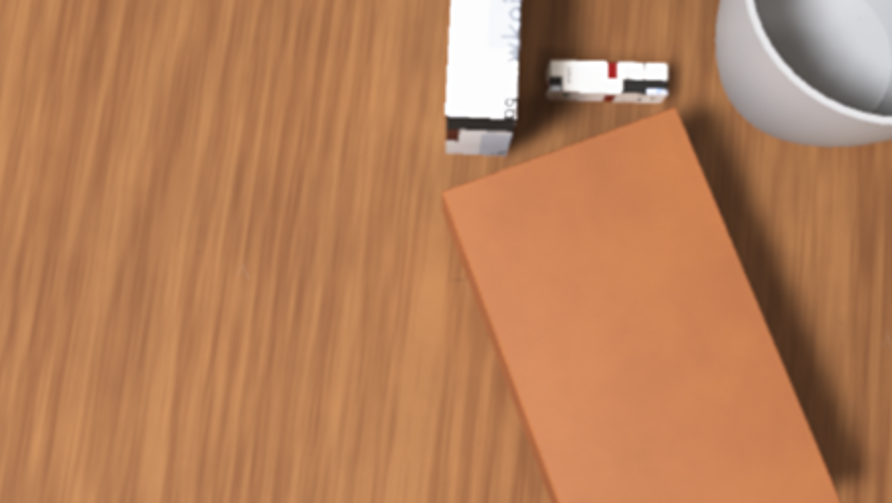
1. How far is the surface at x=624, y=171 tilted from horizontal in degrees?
0 degrees
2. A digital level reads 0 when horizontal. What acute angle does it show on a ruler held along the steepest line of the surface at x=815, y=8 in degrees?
0 degrees
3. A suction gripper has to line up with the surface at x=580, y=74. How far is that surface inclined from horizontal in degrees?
0 degrees
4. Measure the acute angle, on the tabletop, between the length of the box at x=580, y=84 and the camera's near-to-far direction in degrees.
88 degrees
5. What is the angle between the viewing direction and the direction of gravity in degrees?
7 degrees
